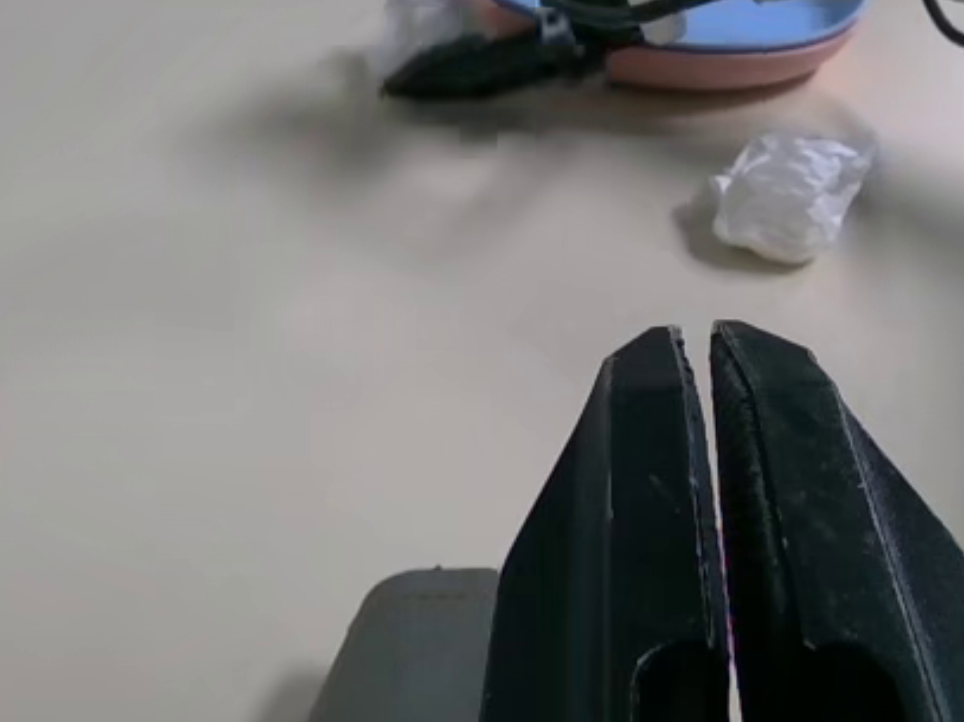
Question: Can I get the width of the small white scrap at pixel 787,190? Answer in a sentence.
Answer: A gripper closing on the small white scrap at pixel 787,190 needs an opening of about 5 centimetres.

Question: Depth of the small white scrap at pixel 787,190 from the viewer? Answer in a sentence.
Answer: The small white scrap at pixel 787,190 is at a depth of 30 centimetres.

